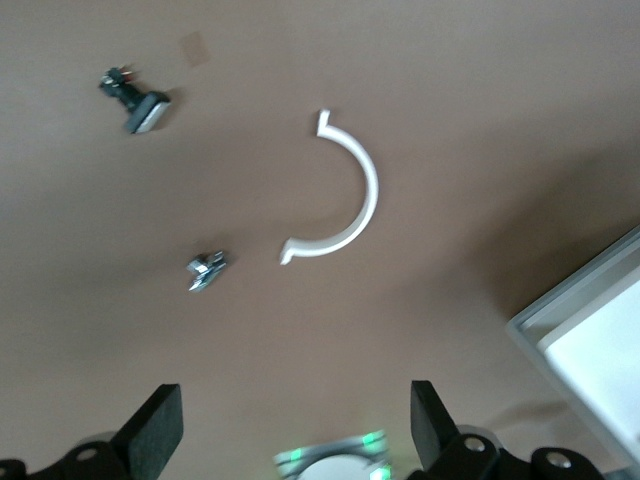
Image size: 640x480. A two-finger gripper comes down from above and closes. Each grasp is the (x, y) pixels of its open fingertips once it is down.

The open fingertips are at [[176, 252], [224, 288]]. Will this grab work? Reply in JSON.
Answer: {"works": true}

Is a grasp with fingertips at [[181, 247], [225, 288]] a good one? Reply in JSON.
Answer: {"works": true}

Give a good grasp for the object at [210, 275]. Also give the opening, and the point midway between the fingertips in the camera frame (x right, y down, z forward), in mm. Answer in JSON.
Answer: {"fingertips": [[184, 255], [220, 282]], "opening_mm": 58, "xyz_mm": [-158, 33, 508]}

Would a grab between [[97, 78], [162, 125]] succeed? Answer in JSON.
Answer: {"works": true}

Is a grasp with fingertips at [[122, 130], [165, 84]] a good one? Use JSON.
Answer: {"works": true}

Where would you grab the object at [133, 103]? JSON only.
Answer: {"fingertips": [[100, 72], [159, 125]]}

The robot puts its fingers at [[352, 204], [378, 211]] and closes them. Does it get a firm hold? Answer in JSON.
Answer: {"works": true}

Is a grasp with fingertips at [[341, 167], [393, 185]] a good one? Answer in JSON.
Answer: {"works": true}

